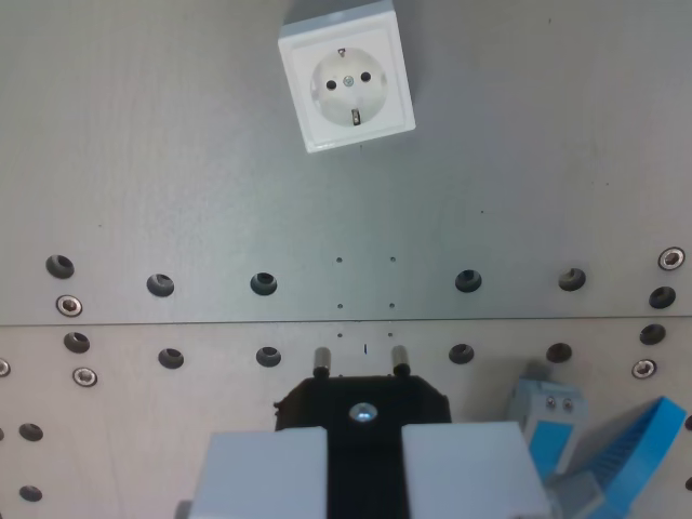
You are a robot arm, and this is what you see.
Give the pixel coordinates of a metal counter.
<162, 162>
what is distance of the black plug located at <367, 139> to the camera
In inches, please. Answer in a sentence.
I don't see the black plug anywhere in the frame.
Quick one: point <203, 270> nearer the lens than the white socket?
no
